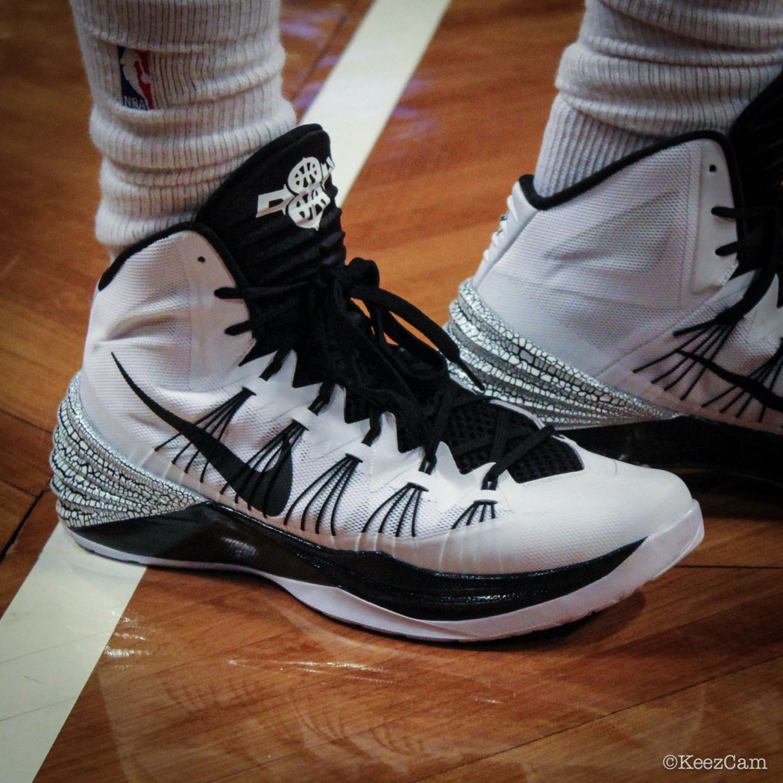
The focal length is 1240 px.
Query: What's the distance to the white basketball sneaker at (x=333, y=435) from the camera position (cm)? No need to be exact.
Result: 63 centimeters.
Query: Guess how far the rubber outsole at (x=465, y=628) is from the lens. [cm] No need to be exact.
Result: 62 centimeters.
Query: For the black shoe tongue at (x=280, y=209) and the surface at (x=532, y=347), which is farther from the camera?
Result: The surface at (x=532, y=347).
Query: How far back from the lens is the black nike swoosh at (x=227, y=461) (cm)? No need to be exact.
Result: 63 centimeters.
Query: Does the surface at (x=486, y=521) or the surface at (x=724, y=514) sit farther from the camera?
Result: The surface at (x=724, y=514).
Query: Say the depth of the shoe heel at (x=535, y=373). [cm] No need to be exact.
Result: 70 centimeters.
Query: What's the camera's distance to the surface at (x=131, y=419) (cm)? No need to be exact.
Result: 63 centimeters.
